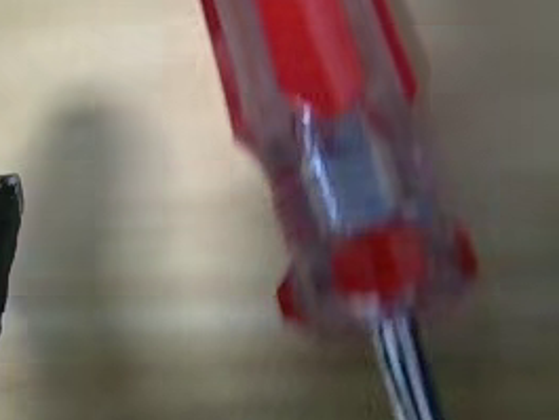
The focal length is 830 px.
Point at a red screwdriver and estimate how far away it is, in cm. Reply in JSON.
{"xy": [311, 62], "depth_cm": 10.1}
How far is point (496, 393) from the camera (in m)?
0.099
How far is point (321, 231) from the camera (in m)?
0.096
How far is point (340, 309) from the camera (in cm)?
9.3
